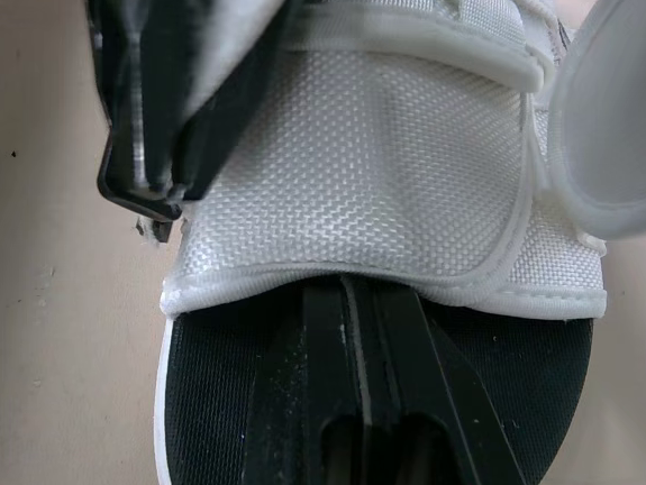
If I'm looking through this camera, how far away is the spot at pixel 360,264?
Approx. 0.070 metres

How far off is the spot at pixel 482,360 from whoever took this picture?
Approx. 0.095 metres

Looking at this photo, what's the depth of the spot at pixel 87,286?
Approx. 0.110 metres

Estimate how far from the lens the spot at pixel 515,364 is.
Approx. 0.098 metres

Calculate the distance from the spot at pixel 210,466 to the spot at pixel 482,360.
Approx. 0.059 metres

